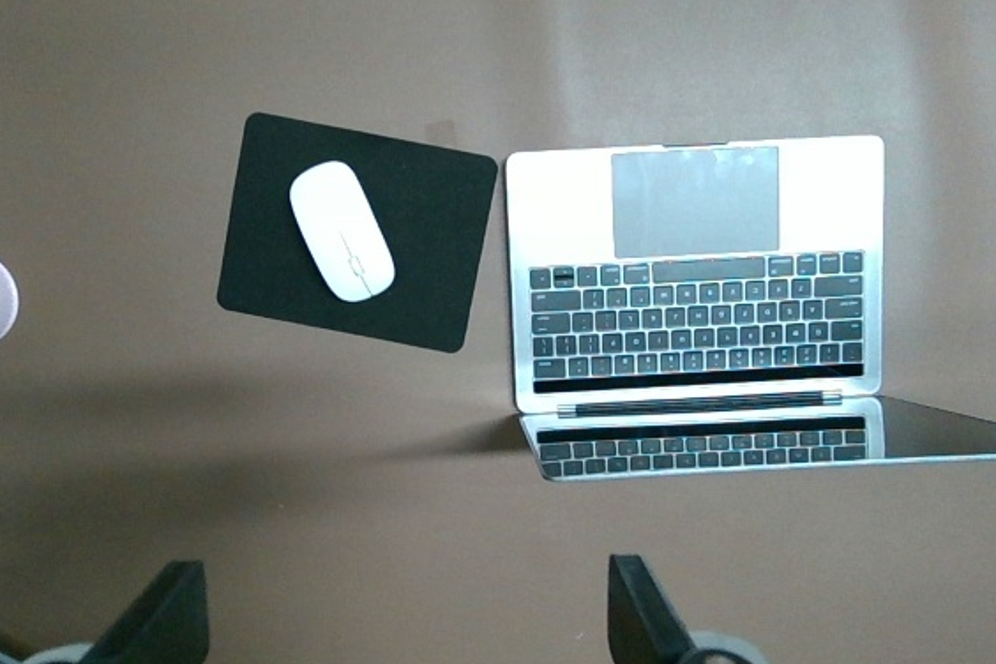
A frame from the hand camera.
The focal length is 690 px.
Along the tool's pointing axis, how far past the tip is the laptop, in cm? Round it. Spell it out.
Forty centimetres.
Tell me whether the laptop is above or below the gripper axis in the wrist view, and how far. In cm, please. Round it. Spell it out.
Up by five centimetres.
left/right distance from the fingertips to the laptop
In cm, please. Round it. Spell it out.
Right by twenty-one centimetres.
